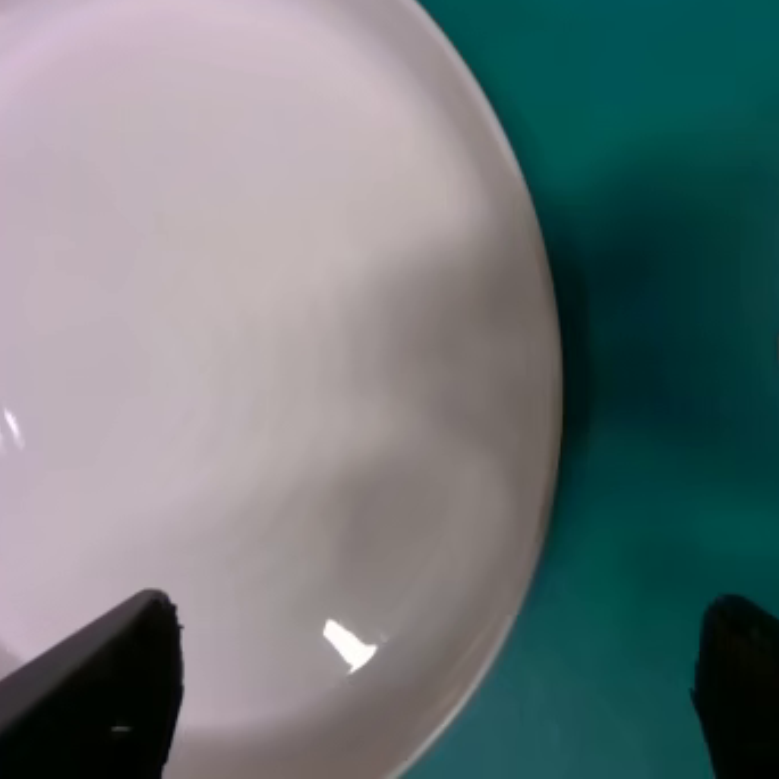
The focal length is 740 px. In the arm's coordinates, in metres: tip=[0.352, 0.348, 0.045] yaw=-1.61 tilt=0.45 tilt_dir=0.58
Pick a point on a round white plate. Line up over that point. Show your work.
Round white plate: at (149, 322)
Going straight down, the gripper lands at: (501, 540)
Gap right in the image ≈ -0.081 m
Gap up in the image ≈ 0.040 m
Image right, in the arm's axes = (cos(yaw), sin(yaw)) = (cos(-1.61), sin(-1.61)) = (-0.039, -0.999)
Image up, in the arm's axes = (-sin(yaw), cos(yaw)) = (0.999, -0.039)
Move = gap right * image right + gap up * image up = -0.081 * (-0.039, -0.999) + 0.040 * (0.999, -0.039) = (0.043, 0.079) m
New position = tip + move = (0.352, 0.348) + (0.043, 0.079) = (0.395, 0.427) m
Distance to move = sqrt(0.043^2 + 0.079^2) = 0.090 m
Lined up before the move (within 0.02 m)? 0.090 >= 0.02, so no
